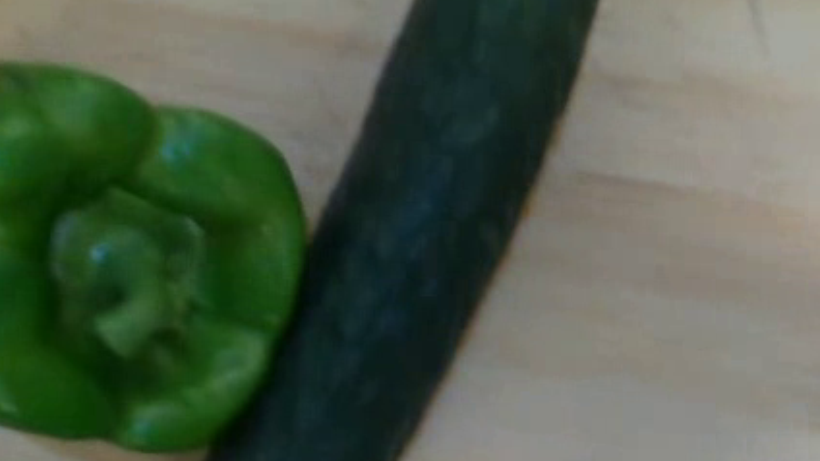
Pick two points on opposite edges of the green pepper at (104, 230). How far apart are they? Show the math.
Physical size ≈ 6.6 cm
Opposite edges: (69, 436), (129, 91)
Apparent size = √((129 - 69)² + (436 - 91)²) = 350 px
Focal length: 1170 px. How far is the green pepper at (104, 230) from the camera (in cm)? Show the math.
Distance = focal length × physical size / apparent size = 1170 × 6.6 / 350 = 22.1 cm
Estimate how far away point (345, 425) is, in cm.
25.3
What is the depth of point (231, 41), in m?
0.30
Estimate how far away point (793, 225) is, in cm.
27.1
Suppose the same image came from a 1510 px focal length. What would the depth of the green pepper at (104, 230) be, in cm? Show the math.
Distance = focal length × physical size / apparent size = 1510 × 6.6 / 350 = 28.5 cm
